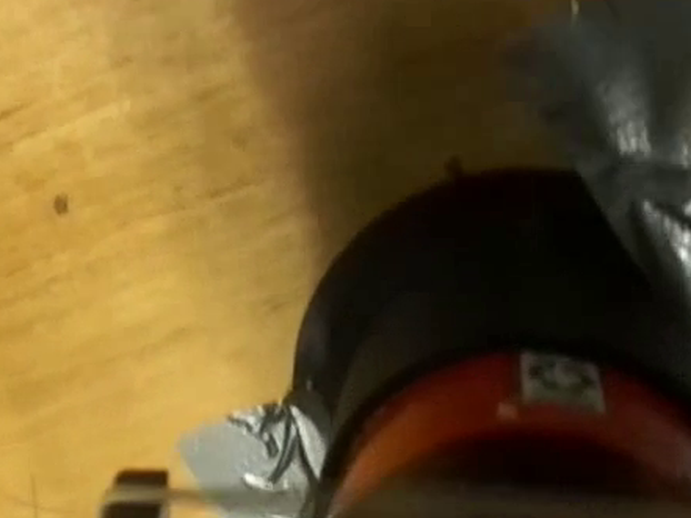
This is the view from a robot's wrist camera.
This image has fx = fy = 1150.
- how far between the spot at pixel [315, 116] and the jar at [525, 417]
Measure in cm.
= 10.0
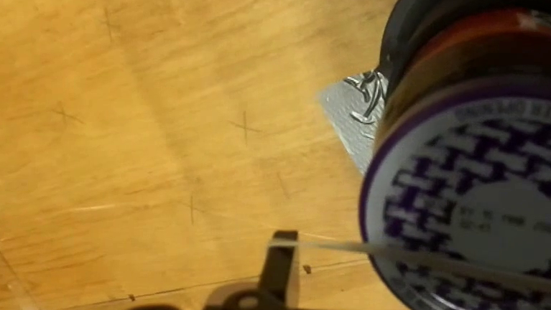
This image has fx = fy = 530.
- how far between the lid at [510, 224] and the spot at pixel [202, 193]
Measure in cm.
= 22.1
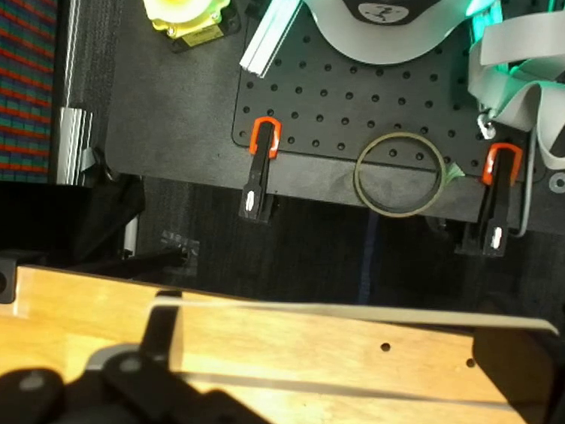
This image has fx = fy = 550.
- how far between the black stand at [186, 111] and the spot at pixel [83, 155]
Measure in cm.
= 110.9
